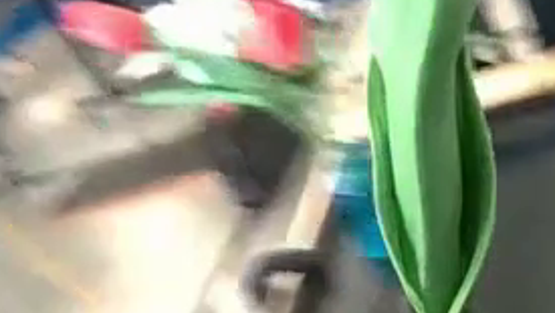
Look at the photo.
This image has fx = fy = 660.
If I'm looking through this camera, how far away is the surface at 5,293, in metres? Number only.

3.01

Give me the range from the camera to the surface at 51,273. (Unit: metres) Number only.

2.97

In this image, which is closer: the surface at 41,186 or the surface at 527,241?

surface at 527,241

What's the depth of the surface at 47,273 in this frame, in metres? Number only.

2.99

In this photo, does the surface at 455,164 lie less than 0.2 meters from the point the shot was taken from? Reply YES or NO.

YES

